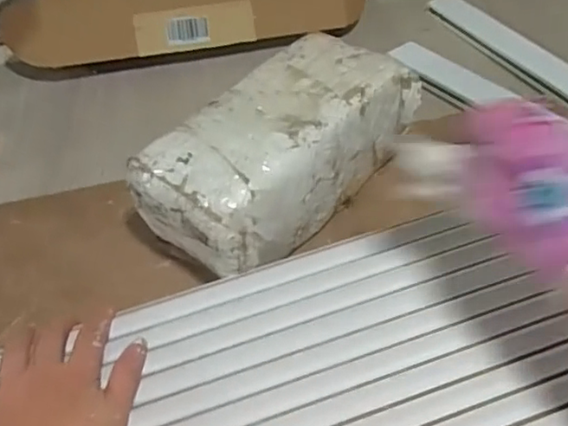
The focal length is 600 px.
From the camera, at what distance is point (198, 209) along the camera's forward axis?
42.1 cm

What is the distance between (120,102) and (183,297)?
34.1 centimetres

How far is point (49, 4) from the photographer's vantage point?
2.274ft

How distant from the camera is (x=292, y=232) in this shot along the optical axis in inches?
18.53

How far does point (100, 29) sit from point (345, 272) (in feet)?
1.492

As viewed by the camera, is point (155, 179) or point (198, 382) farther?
point (155, 179)

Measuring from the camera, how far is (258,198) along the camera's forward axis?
16.72 inches

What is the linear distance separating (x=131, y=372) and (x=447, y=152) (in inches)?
9.58

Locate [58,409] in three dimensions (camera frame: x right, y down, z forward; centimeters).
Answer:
(-12.7, 11.1, 34.0)

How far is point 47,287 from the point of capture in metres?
0.511

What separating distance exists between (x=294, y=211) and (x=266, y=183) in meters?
0.045

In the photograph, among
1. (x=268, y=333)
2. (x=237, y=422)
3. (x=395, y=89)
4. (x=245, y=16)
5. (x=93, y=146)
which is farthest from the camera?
(x=245, y=16)

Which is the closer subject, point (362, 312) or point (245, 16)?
point (362, 312)

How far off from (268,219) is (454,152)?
0.462ft

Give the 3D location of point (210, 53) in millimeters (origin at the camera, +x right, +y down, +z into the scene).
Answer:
(-90, -196, 741)

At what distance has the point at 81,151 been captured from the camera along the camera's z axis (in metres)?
0.637

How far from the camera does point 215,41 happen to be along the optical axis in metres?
0.724

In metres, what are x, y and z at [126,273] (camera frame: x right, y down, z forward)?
(-0.134, 0.051, 0.514)

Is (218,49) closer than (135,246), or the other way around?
(135,246)

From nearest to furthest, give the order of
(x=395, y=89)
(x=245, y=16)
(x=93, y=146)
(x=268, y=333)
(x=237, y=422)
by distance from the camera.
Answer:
(x=237, y=422)
(x=268, y=333)
(x=395, y=89)
(x=93, y=146)
(x=245, y=16)

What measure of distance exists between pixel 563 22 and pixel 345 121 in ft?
1.555

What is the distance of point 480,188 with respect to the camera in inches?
14.55

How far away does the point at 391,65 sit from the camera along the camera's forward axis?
1.695 feet
